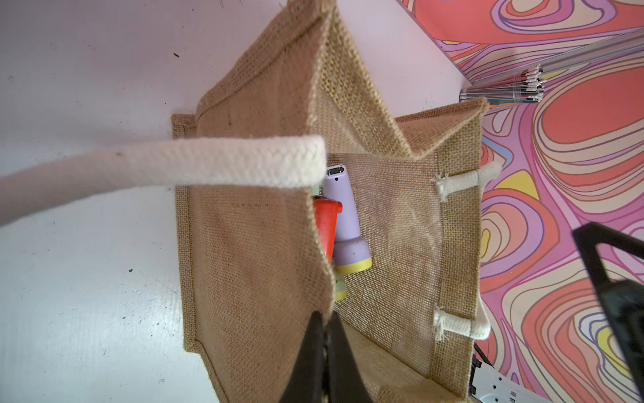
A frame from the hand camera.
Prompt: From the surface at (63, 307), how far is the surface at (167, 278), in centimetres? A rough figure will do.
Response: 8

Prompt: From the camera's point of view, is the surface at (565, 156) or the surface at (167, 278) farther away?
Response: surface at (565, 156)

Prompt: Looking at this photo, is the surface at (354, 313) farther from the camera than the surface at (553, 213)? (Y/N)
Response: N.

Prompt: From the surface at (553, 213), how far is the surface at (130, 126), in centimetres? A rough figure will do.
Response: 94

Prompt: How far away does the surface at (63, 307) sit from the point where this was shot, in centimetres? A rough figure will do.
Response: 20

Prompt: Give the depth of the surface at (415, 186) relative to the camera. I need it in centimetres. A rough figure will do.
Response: 22

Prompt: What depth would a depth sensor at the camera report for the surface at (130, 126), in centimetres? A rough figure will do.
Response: 22

